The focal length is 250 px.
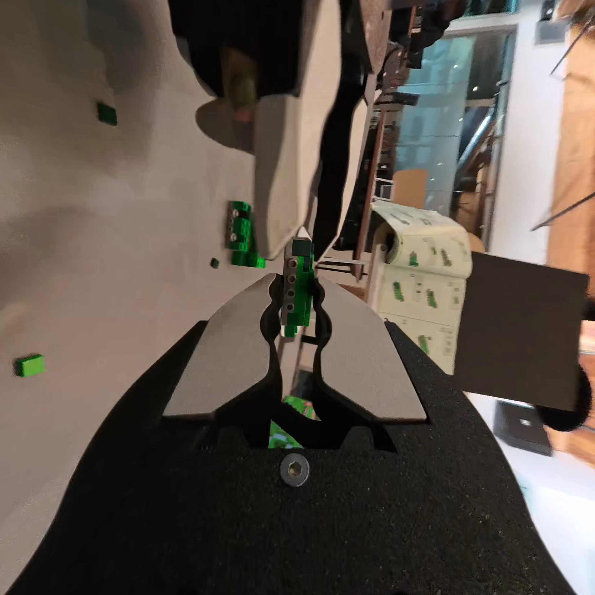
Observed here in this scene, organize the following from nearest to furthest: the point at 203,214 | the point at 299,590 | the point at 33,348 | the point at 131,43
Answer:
the point at 299,590, the point at 33,348, the point at 131,43, the point at 203,214

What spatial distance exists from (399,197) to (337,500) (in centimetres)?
211.3

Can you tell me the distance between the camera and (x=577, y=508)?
6.547 ft

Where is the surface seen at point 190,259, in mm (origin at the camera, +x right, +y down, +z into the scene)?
(-90, -32, 211)

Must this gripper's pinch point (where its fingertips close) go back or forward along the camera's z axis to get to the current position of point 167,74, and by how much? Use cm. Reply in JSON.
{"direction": "forward", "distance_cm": 1.9}

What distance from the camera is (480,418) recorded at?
0.063 m

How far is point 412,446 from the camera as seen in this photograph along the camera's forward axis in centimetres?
5.7

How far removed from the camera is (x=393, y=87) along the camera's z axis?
4.234 meters

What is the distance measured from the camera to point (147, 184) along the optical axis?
0.528 ft

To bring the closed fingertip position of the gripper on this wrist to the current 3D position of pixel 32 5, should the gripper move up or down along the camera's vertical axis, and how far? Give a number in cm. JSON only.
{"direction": "up", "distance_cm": 10.7}

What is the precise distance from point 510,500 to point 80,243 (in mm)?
187

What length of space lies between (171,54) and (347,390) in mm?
228

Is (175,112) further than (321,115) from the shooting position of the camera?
Yes

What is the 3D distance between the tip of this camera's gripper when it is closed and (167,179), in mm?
122

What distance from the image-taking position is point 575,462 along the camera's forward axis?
271.7 cm

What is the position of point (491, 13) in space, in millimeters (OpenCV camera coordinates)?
(3268, -4781, 4202)

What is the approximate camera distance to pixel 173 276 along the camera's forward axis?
196 millimetres

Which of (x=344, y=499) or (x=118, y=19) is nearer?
(x=344, y=499)

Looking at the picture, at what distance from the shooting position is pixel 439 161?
396.8 cm

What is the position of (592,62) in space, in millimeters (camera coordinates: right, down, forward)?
(4087, -3256, 3453)

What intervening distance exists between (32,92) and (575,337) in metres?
0.816

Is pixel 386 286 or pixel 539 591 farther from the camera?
pixel 386 286

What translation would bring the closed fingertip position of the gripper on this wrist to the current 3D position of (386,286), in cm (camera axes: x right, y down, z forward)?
(17.6, -1.3, 35.0)

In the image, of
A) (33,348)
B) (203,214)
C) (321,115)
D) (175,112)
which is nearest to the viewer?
(321,115)

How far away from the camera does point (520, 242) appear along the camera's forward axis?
136.37 inches

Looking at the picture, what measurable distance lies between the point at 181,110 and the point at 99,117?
0.066 meters

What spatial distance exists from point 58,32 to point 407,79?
5.890 meters
